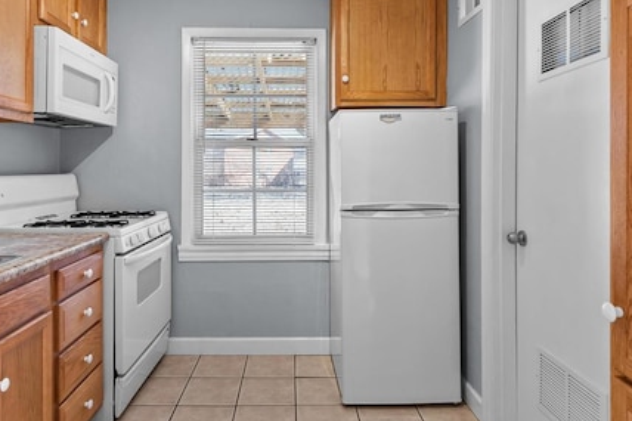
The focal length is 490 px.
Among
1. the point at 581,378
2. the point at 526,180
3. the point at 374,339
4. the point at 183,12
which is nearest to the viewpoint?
the point at 581,378

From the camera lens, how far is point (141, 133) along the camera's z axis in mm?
3190

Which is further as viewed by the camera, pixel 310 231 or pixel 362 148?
pixel 310 231

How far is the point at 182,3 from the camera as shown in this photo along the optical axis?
10.3ft

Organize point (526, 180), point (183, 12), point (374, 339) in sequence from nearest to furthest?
point (526, 180) < point (374, 339) < point (183, 12)

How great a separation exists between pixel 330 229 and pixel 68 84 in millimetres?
1805

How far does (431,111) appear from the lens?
257cm

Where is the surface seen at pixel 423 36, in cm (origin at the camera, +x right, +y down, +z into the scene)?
(63, -104, 290)

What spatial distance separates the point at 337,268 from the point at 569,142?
1.35 meters

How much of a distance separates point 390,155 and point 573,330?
1.13m

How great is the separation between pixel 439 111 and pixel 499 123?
1.21ft

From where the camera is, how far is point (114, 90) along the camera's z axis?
296cm

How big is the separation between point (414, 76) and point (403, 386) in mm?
1746

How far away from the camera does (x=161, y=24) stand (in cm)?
315

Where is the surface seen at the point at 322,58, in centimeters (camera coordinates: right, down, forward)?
(4, -102, 322)

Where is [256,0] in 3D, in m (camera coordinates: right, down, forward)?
(-0.40, -1.41, 3.19)

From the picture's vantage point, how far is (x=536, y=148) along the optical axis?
213 cm

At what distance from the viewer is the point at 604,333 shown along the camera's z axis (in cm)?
174

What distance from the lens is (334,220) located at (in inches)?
113

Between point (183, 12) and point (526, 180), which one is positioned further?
point (183, 12)

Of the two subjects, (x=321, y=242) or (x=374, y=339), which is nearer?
(x=374, y=339)

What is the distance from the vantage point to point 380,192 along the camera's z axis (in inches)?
102

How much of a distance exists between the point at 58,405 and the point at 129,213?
137cm
